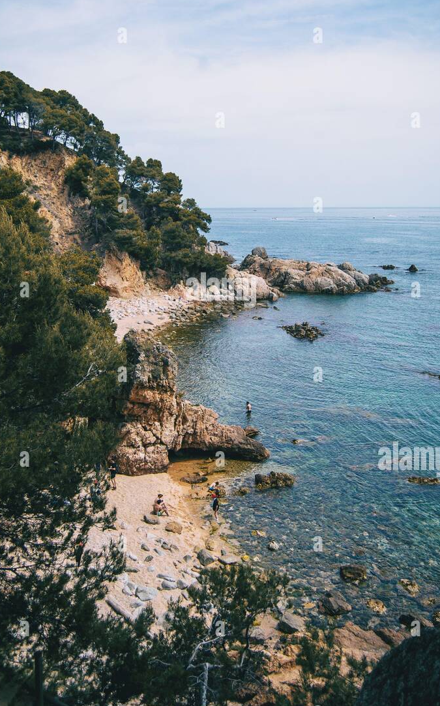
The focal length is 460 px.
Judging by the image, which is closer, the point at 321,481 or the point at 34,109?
the point at 321,481

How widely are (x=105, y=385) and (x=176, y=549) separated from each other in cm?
1088

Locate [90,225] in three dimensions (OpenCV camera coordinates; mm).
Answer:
(-18853, -18514, 65701)

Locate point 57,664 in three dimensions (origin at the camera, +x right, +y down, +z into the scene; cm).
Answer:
(-379, 724, 1128)

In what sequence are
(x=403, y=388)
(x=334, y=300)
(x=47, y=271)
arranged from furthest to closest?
(x=334, y=300), (x=403, y=388), (x=47, y=271)

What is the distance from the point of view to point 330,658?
14.2 metres

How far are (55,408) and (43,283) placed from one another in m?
3.59

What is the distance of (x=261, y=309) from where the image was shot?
70.8m

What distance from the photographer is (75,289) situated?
3896 cm

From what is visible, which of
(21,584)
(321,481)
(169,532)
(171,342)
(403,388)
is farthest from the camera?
(171,342)

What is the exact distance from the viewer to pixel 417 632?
55.9ft

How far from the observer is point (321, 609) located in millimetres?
18360

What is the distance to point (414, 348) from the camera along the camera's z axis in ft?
168

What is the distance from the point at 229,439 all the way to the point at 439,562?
12864 mm

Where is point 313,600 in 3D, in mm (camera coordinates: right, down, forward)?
(3706, 9703, 18872)

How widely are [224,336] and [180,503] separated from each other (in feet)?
106

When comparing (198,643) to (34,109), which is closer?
(198,643)

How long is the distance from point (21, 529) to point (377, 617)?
1387 cm

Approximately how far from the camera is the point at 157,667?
460 inches

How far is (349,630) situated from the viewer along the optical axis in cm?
1740

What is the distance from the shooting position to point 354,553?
70.5 feet

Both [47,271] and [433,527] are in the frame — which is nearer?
[47,271]

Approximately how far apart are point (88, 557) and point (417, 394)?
32921 mm
